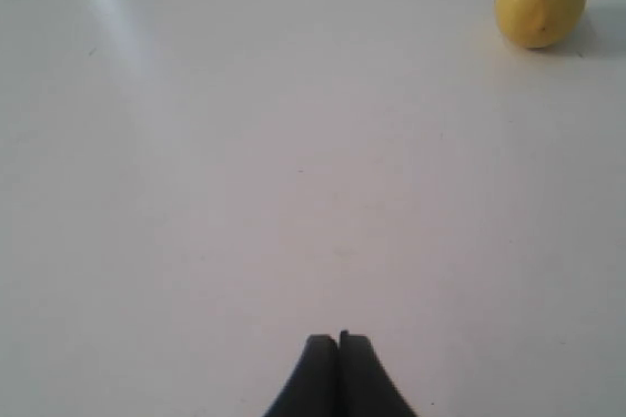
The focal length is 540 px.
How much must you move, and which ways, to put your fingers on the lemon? right 128 mm, then up 78 mm, then forward 263 mm
